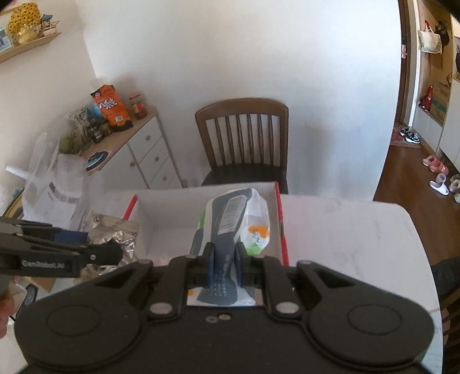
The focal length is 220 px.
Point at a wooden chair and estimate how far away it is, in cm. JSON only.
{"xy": [244, 138], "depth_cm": 110.4}
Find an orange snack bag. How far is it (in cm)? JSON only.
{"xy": [111, 106], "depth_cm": 89.5}
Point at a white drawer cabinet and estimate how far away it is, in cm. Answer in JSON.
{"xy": [147, 161], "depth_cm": 104.5}
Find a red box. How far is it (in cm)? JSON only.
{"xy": [280, 227], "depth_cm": 30.3}
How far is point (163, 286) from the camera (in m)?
0.068
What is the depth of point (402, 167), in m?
1.547
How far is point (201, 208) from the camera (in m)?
0.422
